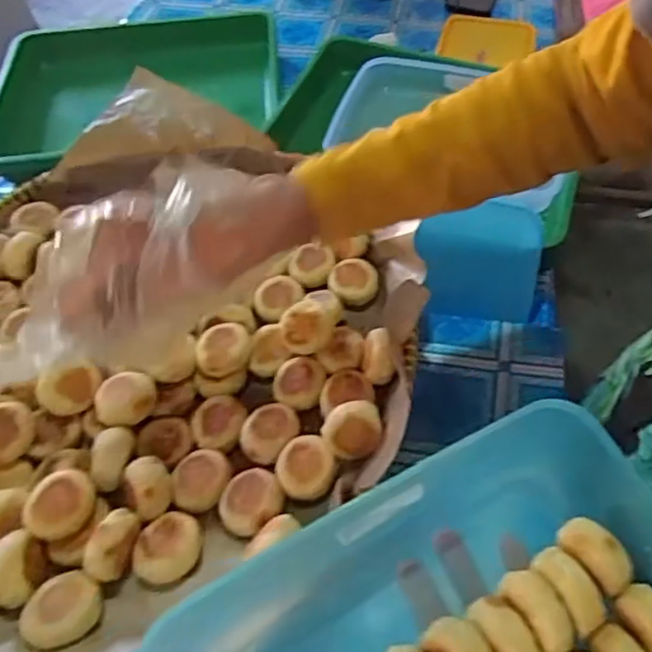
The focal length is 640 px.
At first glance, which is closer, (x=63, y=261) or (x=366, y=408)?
(x=63, y=261)

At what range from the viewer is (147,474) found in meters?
0.479

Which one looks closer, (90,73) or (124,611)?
(124,611)

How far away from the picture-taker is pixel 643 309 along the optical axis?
55.26 inches

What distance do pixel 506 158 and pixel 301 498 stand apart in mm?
271

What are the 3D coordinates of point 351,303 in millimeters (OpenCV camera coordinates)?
(24, -24, 556)

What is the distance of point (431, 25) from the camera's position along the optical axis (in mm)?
905

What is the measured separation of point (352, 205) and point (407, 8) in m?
0.698

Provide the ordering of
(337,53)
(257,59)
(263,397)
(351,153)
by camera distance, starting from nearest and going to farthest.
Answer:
(351,153)
(263,397)
(337,53)
(257,59)

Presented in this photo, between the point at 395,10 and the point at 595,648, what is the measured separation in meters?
0.876

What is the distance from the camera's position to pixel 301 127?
2.732ft

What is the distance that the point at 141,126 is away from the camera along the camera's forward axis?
0.635 metres

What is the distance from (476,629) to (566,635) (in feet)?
0.141

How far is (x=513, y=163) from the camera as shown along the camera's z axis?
1.230 ft

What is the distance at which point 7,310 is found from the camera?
1.896 ft

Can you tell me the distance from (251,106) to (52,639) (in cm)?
63.7

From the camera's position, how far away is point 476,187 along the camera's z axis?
0.385 metres

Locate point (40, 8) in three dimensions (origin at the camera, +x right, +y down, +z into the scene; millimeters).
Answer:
(-903, -1027, 2060)

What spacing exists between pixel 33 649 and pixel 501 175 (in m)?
0.390

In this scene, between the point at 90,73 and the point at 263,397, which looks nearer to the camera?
the point at 263,397

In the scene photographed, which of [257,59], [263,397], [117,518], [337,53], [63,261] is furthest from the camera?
[257,59]

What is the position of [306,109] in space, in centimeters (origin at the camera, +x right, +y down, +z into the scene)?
(-2.5, -28.8, 82.2)

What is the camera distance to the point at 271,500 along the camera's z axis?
47.3 centimetres
